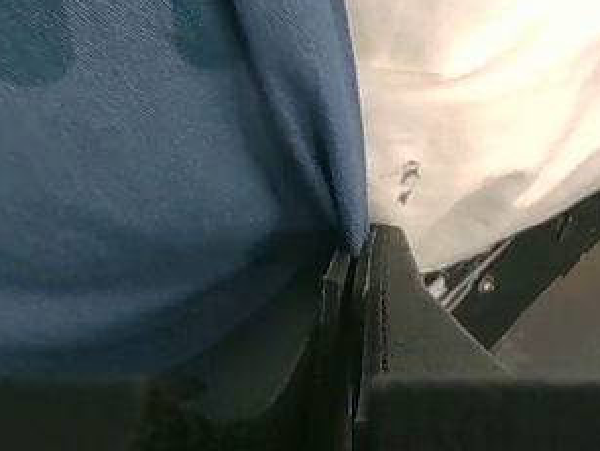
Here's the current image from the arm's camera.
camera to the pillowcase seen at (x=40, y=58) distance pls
4.7 inches or so.
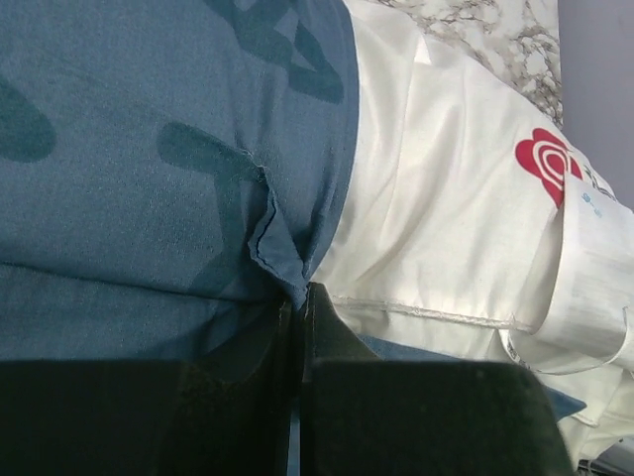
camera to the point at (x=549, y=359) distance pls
6.9 inches or so.
